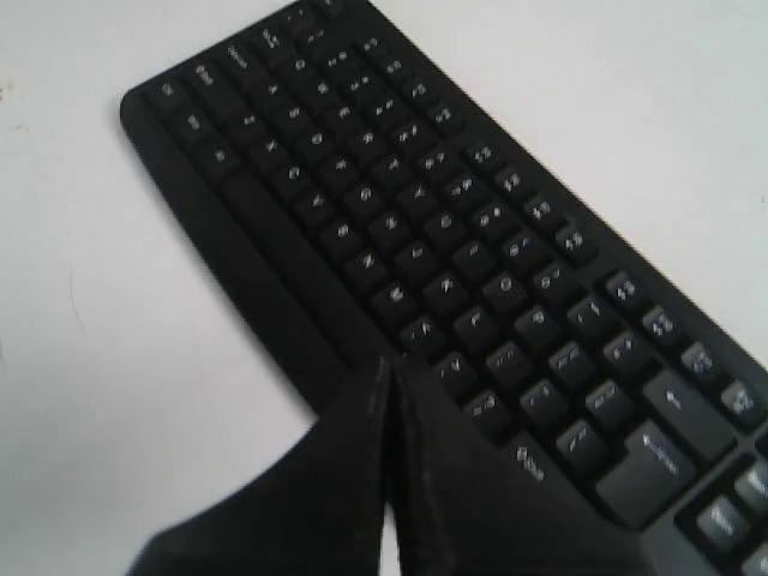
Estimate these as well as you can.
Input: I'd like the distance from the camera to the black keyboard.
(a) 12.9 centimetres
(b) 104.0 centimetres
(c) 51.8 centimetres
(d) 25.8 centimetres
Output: d
